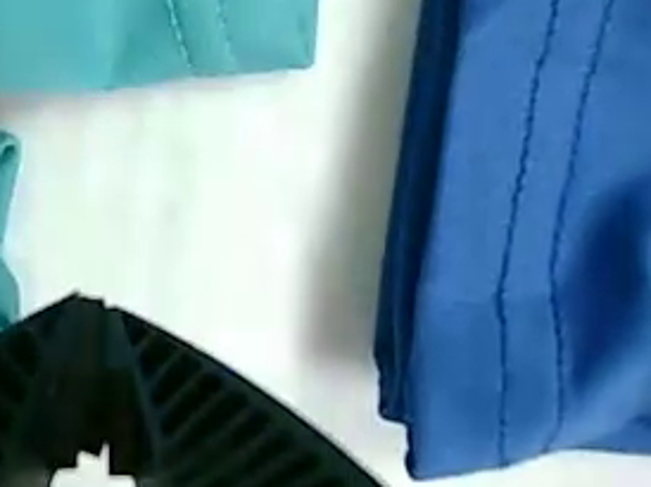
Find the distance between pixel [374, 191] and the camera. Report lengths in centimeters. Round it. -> 17 cm.
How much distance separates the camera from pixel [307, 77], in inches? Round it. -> 6 in.
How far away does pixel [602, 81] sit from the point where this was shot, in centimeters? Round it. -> 16 cm.
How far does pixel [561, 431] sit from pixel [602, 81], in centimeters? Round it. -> 5 cm.
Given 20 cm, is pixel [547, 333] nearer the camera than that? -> Yes.
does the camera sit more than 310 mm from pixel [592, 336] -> No.
